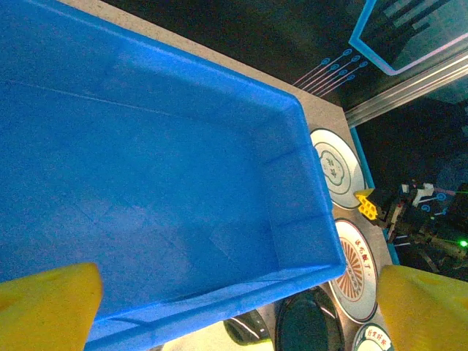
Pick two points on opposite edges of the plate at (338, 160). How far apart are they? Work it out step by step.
Real size ~ 18.2 cm
Edges: (328, 130), (355, 208)
Size in the image = sqrt((355 - 328)**2 + (208 - 130)**2) = 83 px
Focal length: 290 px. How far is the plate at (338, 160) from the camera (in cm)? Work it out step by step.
Depth = focal length * real size / size in the image = 290 * 18.2 / 83 = 63.6 cm
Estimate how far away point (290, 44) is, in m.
0.502
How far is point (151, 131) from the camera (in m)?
0.329
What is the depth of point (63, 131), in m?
0.264
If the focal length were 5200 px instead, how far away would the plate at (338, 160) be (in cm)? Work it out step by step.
Depth = focal length * real size / size in the image = 5200 * 18.2 / 83 = 1140.2 cm
